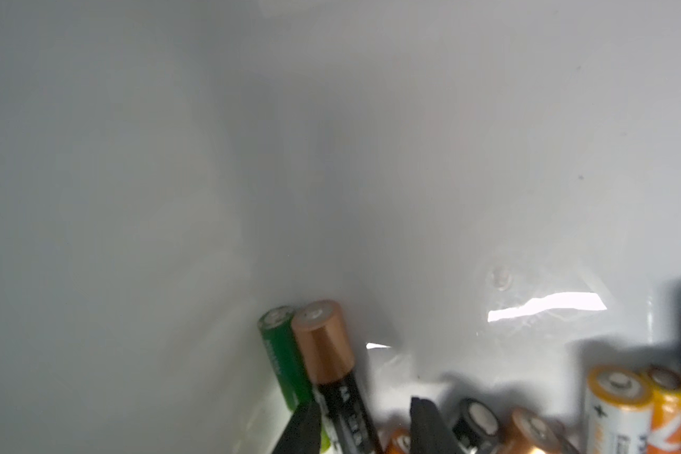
[request] I need the offset from my fingertips to the black-and-silver battery at pixel (475, 425) along my own left/right, up/down and forward/back axes. Measure in cm.
[reply] right by 3.1 cm; down by 1.0 cm; back by 0.0 cm
[request] Determine the displacement, expressed in the gripper frame, that brings the fingertips to the copper-and-black AA battery at pixel (317, 324). Measure in cm.
[reply] left by 1.3 cm; up by 1.8 cm; forward by 0.8 cm
